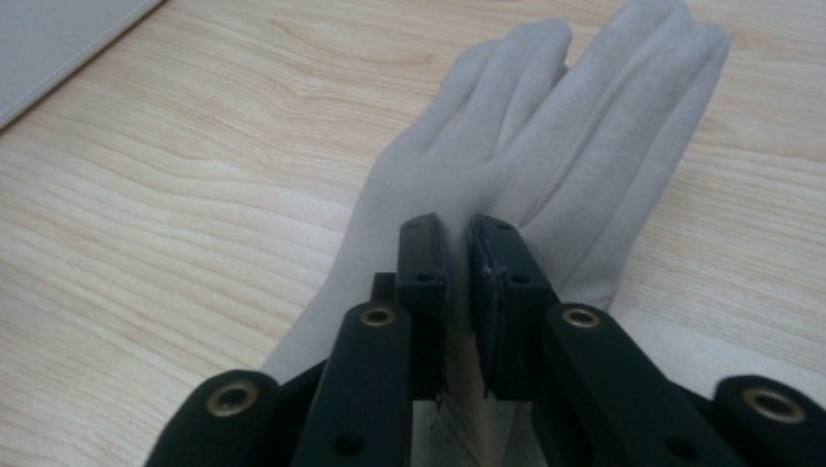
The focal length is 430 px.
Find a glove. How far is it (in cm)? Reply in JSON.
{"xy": [542, 146], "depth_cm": 9.9}
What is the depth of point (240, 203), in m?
0.17
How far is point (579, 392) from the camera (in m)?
0.06
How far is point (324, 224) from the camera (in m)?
0.16
